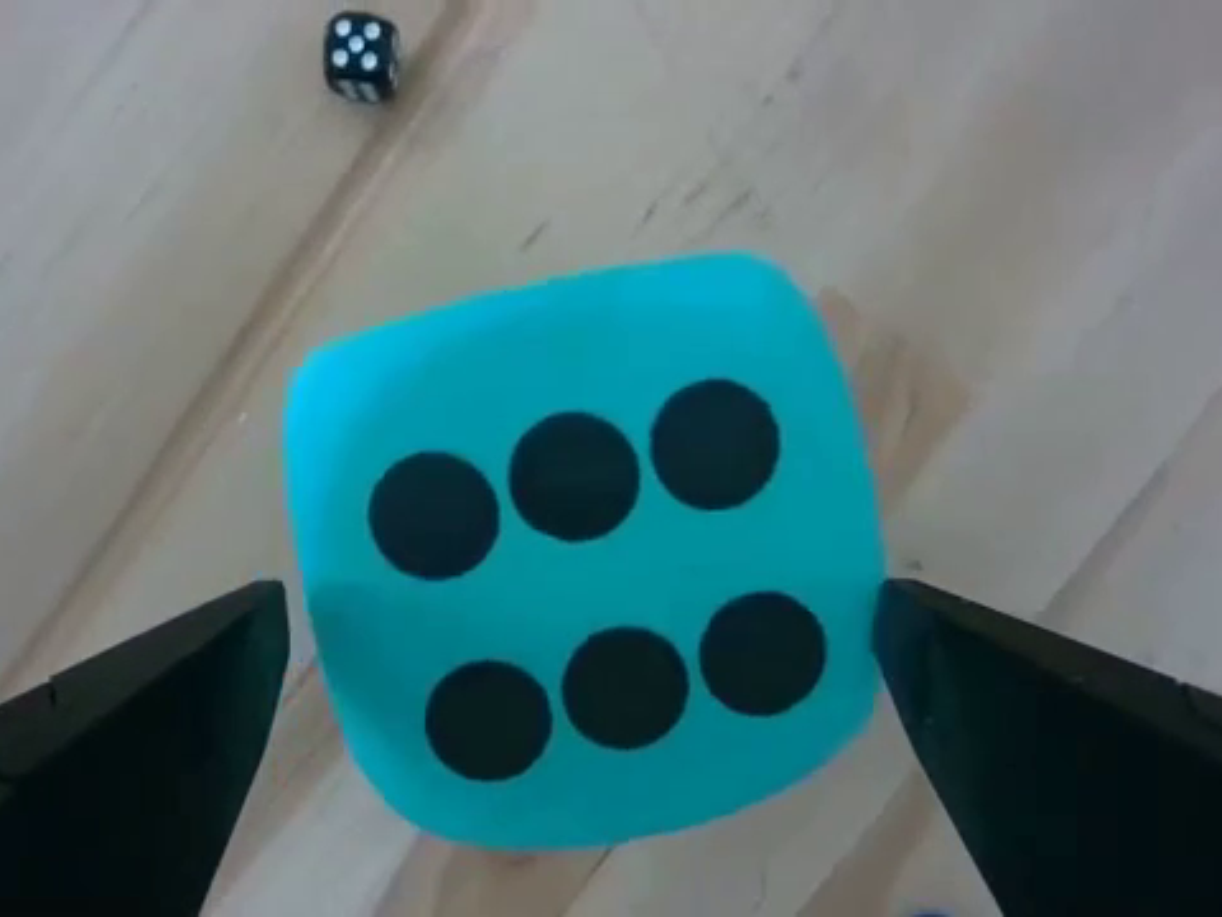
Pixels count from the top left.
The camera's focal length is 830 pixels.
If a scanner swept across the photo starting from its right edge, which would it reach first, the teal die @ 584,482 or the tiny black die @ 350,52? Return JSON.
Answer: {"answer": "the teal die"}
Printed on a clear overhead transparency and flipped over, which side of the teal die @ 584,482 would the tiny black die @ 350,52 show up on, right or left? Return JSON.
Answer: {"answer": "right"}
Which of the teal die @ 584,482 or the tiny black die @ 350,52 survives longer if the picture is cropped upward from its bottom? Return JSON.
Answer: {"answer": "the tiny black die"}
